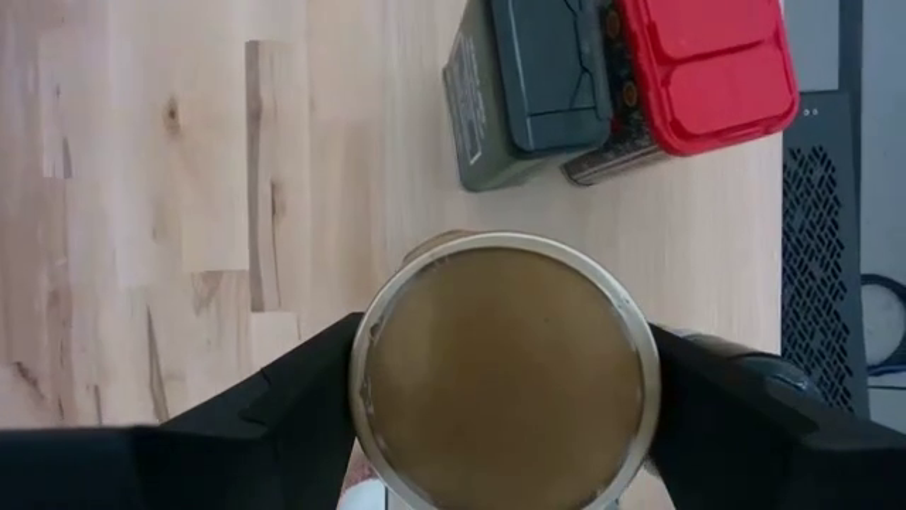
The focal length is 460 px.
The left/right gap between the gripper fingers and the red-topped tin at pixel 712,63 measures 6.5 centimetres to the right.
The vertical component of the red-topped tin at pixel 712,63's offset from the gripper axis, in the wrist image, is 6.3 centimetres up.
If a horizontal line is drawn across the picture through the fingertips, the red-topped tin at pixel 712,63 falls above it.
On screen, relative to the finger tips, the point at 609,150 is higher.
